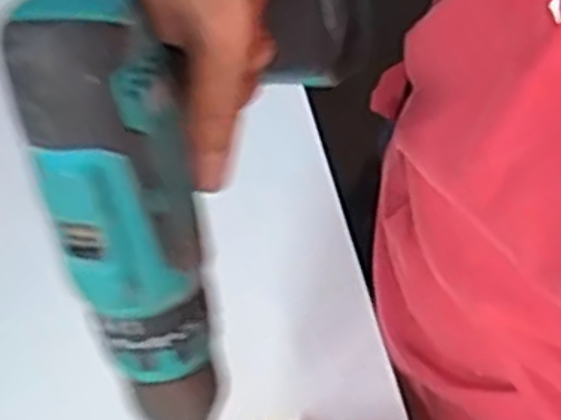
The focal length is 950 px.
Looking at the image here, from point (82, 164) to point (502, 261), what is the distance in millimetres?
163

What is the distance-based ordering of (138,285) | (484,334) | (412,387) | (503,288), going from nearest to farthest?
1. (138,285)
2. (503,288)
3. (484,334)
4. (412,387)

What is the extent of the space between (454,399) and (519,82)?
205mm

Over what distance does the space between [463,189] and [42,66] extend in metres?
0.168

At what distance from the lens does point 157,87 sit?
0.992ft

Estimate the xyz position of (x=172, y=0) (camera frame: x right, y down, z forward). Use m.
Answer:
(-0.039, -0.075, 0.332)

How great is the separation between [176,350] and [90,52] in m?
0.124

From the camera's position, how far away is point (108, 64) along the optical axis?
285mm

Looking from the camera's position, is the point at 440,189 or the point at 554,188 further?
the point at 440,189

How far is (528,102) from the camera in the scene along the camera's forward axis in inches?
12.43

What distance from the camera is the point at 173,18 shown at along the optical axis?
0.336 meters

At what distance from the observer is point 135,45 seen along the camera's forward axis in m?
0.289

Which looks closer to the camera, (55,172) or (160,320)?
(55,172)

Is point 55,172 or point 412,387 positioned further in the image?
point 412,387

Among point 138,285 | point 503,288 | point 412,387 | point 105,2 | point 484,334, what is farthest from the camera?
point 412,387

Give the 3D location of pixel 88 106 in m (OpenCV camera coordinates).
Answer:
(-0.059, -0.032, 0.289)

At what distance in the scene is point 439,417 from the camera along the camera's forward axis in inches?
19.79

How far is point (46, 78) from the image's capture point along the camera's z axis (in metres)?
0.283

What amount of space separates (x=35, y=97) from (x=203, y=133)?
0.233 feet

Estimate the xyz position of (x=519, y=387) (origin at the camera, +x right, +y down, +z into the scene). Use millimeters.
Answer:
(103, 77, 424)

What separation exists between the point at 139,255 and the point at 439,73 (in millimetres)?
161

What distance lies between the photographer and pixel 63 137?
29.5cm

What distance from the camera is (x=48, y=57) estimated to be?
279mm
